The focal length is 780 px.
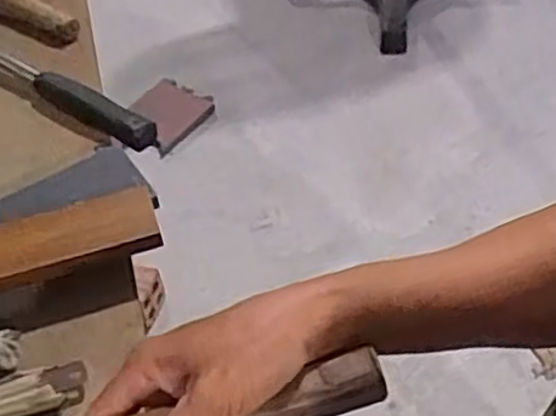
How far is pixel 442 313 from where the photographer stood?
40.1 centimetres

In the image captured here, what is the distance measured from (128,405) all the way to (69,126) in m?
0.379

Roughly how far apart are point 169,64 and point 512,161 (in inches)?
27.80

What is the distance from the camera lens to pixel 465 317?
405 millimetres

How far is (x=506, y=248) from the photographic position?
1.374 ft

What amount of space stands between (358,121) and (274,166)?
189 mm

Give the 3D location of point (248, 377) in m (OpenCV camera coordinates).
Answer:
(-0.014, 0.078, 0.356)

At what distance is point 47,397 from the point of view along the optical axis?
512 millimetres

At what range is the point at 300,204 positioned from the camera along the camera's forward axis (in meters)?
1.360

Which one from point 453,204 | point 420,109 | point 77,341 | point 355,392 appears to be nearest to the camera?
point 355,392

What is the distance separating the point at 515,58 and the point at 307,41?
40.9cm

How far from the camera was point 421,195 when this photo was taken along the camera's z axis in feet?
4.429

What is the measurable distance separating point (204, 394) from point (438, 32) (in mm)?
1376

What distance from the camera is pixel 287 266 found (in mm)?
1279

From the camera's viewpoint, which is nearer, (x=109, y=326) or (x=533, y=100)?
(x=109, y=326)

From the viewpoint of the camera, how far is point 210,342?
0.369m

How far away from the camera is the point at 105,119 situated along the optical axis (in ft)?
2.252

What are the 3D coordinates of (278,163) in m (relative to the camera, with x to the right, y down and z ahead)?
(0.001, -0.081, 1.412)

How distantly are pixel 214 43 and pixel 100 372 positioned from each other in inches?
47.45

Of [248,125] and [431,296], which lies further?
[248,125]

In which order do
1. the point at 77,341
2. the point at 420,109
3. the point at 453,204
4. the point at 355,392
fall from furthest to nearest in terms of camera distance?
the point at 420,109
the point at 453,204
the point at 77,341
the point at 355,392

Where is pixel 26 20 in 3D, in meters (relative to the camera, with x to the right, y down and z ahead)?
(-0.253, -0.189, 0.797)

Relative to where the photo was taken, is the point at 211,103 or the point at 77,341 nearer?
the point at 77,341
